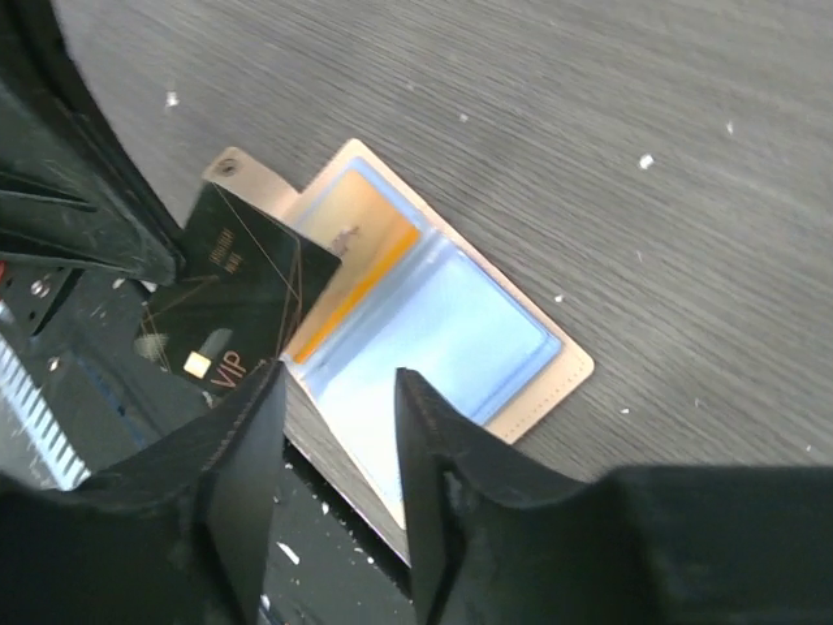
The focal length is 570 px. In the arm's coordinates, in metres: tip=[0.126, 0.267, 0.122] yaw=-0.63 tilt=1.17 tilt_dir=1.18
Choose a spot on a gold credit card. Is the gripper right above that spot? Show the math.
Gold credit card: at (357, 241)
Where the gripper would land: (460, 402)
Error right in the picture ~ -0.044 m
Error up in the picture ~ 0.077 m
Picture right, in the arm's axes = (cos(yaw), sin(yaw)) = (cos(-0.63), sin(-0.63)) = (0.808, -0.589)
Picture up, in the arm's axes = (-sin(yaw), cos(yaw)) = (0.589, 0.808)
Move = error right * picture right + error up * picture up = -0.044 * (0.808, -0.589) + 0.077 * (0.589, 0.808) = (0.010, 0.088) m
New position = tip + move = (0.126, 0.267) + (0.010, 0.088) = (0.136, 0.355) m
Length of the move = sqrt(0.010**2 + 0.088**2) = 0.089 m
Lined up (within 0.02 m)? 0.089 >= 0.02, so no
